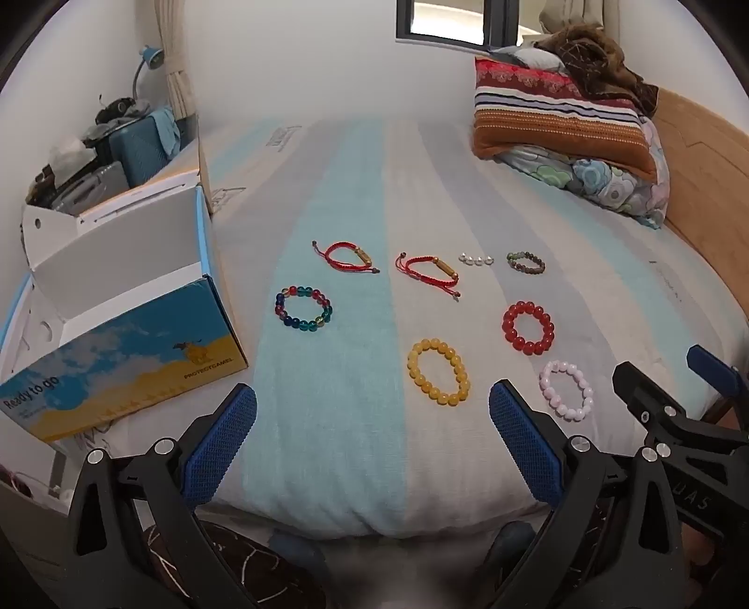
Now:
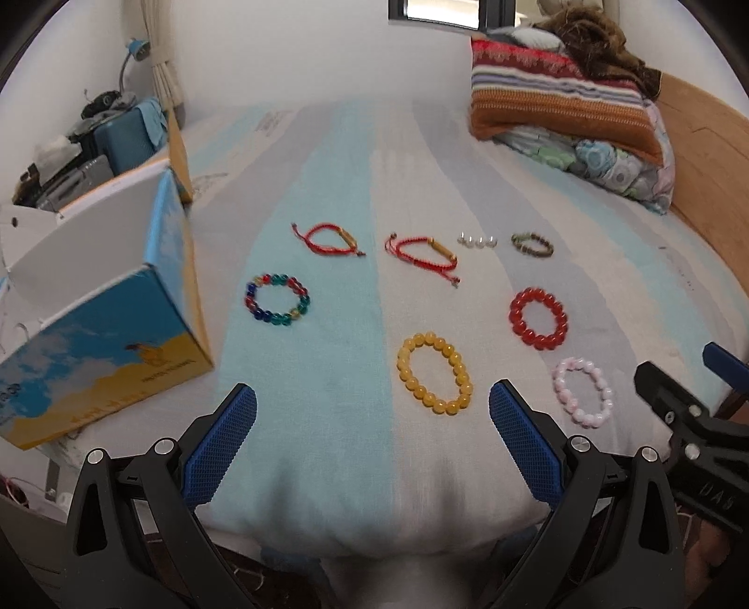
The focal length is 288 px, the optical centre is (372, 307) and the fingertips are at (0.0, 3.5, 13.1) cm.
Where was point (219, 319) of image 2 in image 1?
[251, 324]
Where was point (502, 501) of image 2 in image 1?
[497, 482]
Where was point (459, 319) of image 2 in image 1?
[460, 328]
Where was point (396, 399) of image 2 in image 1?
[407, 394]
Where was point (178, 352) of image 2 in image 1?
[220, 351]
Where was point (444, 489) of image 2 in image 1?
[448, 471]
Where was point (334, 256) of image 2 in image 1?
[351, 271]
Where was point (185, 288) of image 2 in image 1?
[224, 296]
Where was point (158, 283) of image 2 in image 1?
[212, 292]
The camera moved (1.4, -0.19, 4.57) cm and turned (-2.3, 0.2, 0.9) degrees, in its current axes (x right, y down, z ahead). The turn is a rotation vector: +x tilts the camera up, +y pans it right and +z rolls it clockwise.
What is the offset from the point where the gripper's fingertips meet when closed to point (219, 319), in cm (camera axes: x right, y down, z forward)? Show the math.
In image 1: (251, 324)
Lens distortion: too large to triangulate
Estimated depth: about 25.7 cm
Right of the camera: about -15.2 cm
Down from the camera: about 1.2 cm
From the fingertips = (right, down, depth) - fingertips = (-15.2, 1.2, 25.7) - (0.0, 3.5, 13.1) = (-15.2, -2.3, 12.6) cm
Between the fingers? no
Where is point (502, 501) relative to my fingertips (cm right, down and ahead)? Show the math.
In image 1: (497, 482)
Lens distortion: too large to triangulate
Estimated depth: about 16.0 cm
Right of the camera: about 9.5 cm
Down from the camera: about 14.2 cm
From the fingertips = (right, down, depth) - fingertips = (9.5, 14.2, 16.0) - (0.0, 3.5, 13.1) = (9.5, 10.7, 2.9) cm
Between the fingers? no
